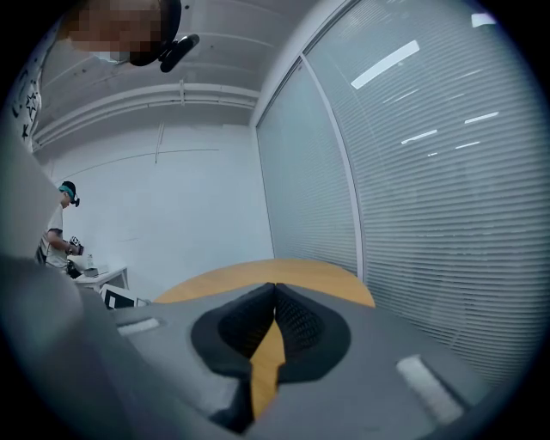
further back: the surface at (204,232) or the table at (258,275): the surface at (204,232)
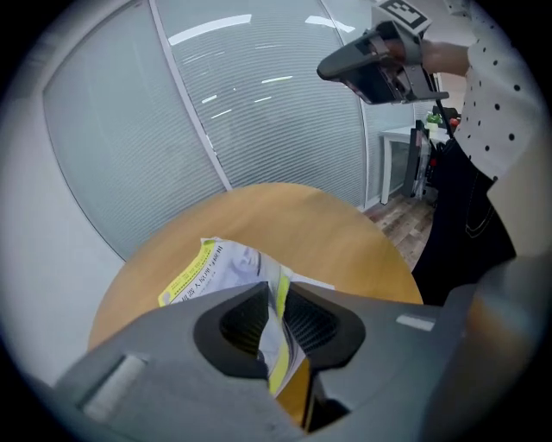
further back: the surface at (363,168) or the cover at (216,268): the surface at (363,168)
